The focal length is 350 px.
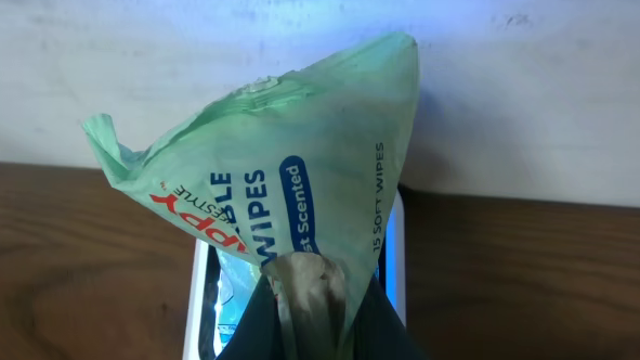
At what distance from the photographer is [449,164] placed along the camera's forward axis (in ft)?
0.708

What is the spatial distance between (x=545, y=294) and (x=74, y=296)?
0.962ft

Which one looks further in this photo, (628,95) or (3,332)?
(3,332)

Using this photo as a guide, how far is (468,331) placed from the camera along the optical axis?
0.651 feet

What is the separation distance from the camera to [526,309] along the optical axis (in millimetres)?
202

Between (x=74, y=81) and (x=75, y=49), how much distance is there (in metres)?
0.028

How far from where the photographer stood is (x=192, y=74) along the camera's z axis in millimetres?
180

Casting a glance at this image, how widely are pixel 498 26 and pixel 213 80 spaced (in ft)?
0.436

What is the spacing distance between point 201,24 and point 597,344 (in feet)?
0.833

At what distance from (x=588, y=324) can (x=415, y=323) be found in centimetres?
9.2

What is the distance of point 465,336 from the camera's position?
19.7 centimetres

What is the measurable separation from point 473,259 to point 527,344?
5.0 cm

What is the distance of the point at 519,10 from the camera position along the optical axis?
0.426 ft

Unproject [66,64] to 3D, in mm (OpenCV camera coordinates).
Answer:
(-139, -63, 185)

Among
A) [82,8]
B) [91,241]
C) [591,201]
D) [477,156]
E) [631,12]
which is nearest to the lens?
[631,12]

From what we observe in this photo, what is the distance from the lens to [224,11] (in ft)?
0.477

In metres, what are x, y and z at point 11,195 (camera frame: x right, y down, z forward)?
(-0.257, 0.013, 0.280)

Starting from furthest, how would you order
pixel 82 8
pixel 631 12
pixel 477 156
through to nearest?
pixel 477 156, pixel 82 8, pixel 631 12

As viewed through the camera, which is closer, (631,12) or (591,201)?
(631,12)

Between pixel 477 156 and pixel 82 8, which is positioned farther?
pixel 477 156

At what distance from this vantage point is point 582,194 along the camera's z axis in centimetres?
22.3

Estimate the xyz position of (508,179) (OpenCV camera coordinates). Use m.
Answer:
(0.116, 0.000, 0.220)

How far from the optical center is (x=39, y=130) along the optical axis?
24.5cm
